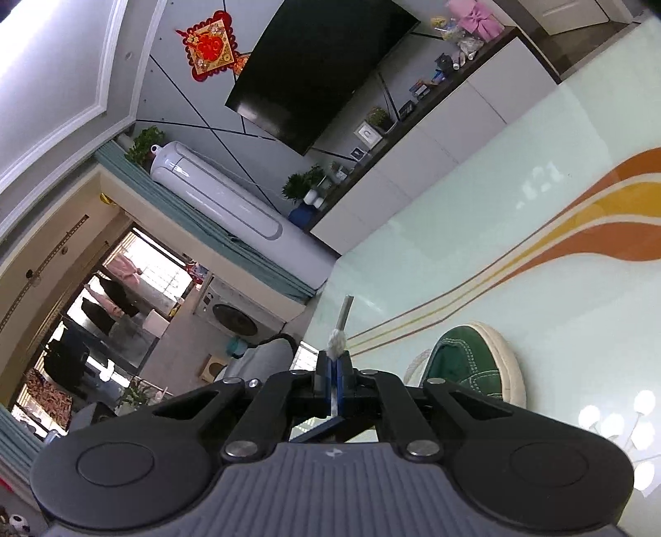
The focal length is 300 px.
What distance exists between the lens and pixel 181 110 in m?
2.232

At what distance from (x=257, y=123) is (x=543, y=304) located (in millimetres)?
2362

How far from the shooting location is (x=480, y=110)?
4.590 ft

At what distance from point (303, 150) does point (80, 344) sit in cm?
335.9

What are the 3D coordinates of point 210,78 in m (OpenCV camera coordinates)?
(-0.981, -1.669, 1.938)

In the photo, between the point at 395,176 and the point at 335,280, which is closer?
the point at 335,280

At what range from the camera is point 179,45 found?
1.713 meters

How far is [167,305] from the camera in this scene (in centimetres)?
361.0

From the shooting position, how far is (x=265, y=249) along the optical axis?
2.602m

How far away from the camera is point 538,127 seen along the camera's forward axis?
388 millimetres

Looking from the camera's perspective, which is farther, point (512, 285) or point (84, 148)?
point (84, 148)

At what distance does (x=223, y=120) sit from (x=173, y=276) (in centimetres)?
232.8

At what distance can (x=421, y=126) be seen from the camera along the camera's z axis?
1594 mm

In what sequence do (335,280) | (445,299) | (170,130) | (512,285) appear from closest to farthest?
1. (512,285)
2. (445,299)
3. (335,280)
4. (170,130)

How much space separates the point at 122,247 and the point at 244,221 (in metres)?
2.254

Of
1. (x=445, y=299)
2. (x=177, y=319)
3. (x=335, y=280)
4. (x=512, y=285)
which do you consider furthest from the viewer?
(x=177, y=319)

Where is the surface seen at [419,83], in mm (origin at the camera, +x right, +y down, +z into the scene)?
(577, -1336, 1667)

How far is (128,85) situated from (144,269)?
2.390 m

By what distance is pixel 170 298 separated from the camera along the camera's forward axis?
12.001ft

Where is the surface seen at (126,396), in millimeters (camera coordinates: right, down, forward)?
(-2372, 1281, 2801)

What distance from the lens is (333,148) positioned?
88.11 inches

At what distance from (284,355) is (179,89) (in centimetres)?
245.9

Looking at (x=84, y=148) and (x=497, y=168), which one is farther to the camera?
(x=84, y=148)
